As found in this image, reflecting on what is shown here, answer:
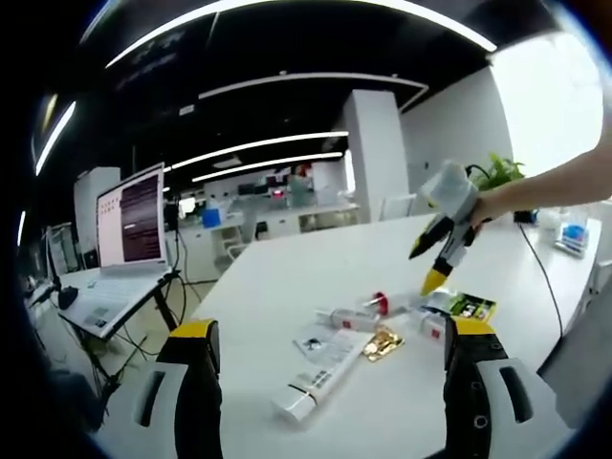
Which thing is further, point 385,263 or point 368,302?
point 385,263

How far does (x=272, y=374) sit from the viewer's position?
0.235 m

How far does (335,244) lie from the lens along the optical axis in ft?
2.897

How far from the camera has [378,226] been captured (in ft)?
3.711

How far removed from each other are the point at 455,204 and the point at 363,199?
8.889 feet

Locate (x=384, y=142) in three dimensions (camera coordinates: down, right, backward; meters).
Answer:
(-1.300, 0.829, -2.560)

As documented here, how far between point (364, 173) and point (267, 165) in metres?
2.989

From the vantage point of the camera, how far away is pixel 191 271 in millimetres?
2284

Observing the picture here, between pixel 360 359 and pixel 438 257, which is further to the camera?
pixel 438 257

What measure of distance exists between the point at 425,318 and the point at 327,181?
4.673m

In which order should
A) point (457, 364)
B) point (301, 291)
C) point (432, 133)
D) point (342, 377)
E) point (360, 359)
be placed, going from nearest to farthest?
1. point (457, 364)
2. point (342, 377)
3. point (360, 359)
4. point (301, 291)
5. point (432, 133)

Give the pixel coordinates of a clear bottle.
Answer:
(342, 318)

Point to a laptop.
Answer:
(129,222)

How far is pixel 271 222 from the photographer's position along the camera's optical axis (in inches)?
93.50

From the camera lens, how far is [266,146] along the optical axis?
455.6 centimetres

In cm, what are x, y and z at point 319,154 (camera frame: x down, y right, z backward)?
(-203.9, -15.7, -482.6)

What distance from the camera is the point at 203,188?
15.083ft

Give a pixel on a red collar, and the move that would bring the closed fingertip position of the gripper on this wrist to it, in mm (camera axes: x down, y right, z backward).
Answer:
[382,303], offset (73, 105, -218)

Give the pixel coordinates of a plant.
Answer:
(496, 173)

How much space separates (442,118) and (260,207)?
350.8 cm

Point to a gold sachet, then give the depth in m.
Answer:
[381, 344], 0.270 m

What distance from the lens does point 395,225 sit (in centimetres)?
110.9

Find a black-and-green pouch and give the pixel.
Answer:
(467, 309)
